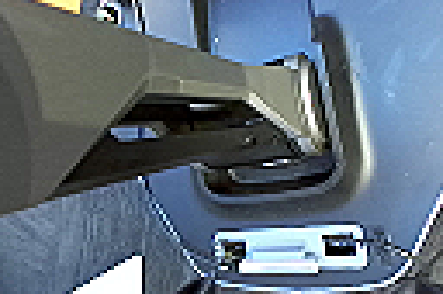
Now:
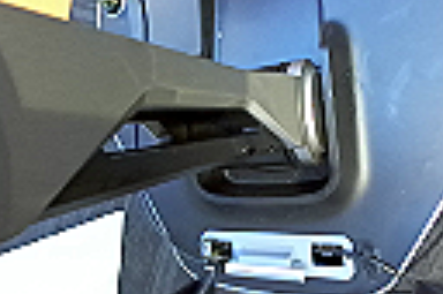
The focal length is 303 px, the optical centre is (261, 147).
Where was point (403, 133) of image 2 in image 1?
[402, 117]
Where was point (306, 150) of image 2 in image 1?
[309, 141]
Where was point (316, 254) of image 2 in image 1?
[329, 245]
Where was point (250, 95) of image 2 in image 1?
[248, 86]
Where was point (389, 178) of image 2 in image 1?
[393, 162]
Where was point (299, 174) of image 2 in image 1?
[304, 168]
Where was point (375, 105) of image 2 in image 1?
[372, 92]
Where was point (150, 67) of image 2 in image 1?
[153, 60]
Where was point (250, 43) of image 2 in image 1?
[246, 45]
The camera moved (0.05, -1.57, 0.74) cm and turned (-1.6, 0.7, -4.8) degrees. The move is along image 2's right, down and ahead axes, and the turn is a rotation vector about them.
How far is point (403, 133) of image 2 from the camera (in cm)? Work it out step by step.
Match in image 1: (402, 117)
Lens distortion: small
With the camera's turn undone = (402, 117) rotated by (1.6, -0.7, 4.8) degrees = (400, 120)
Shift in y = 120 - 133 = -13 px
Pixels from centre = 120 - 147 = -27 px
Depth = (focal length × move down - pixels from centre × move ahead) / shift = (303 × (-1.57) - (-27) × 0.74) / (-13) = (-475.71 - (-19.98)) / (-13) = -455.73 / (-13) = 35.1 cm
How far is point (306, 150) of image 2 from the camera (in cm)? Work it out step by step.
Match in image 1: (309, 141)
Lens distortion: small
With the camera's turn undone = (309, 141) rotated by (1.6, -0.7, 4.8) degrees = (306, 136)
Shift in y = 136 - 150 = -14 px
Pixels from centre = 136 - 147 = -11 px
Depth = (focal length × move down - pixels from centre × move ahead) / shift = (303 × (-1.57) - (-11) × 0.74) / (-14) = (-475.71 - (-8.14)) / (-14) = -467.57 / (-14) = 33.4 cm
